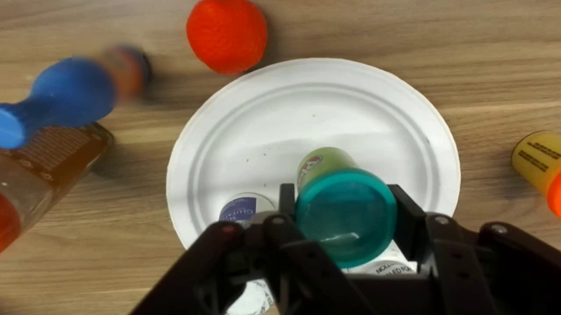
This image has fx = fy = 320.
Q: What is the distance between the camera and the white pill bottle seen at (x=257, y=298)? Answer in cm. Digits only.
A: 19.8
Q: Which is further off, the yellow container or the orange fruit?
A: yellow container
